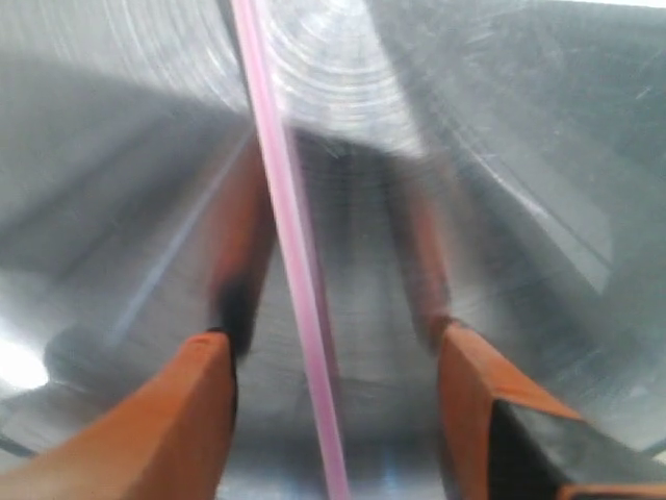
i need the depth for the spot at pixel (334, 398)
(1) 5.0 inches
(2) 10.3 inches

1

How long would a straight line from the spot at pixel (193, 174) to the spot at pixel (112, 474) be?
(1) 1.2 inches
(2) 2.3 inches

2

what depth is the spot at pixel (222, 190) at
(1) 4.2 inches
(2) 6.3 inches

1

In this picture, how far from the camera is the spot at pixel (512, 441)?
(1) 14.3 inches
(2) 8.5 inches
(3) 5.0 inches
(4) 3.0 inches

4

What's the length of the vector from the spot at pixel (334, 398) to the spot at pixel (158, 78)?
(1) 3.3 inches
(2) 5.8 inches

1

The spot at pixel (193, 174) is how far from the camera?
(1) 5.9 inches
(2) 2.9 inches
(3) 4.1 inches

3

distance camera the spot at pixel (158, 78)
(1) 6.6 inches
(2) 3.9 inches

2

